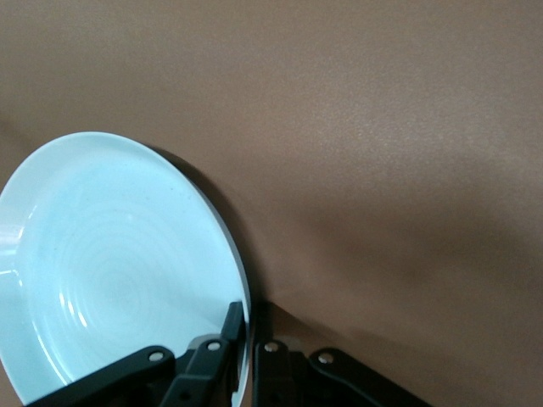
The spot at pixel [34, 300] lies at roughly 21.1 centimeters from the camera.
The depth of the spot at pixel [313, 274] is 14.6 centimeters.
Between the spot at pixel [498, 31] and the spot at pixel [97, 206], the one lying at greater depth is the spot at pixel [97, 206].
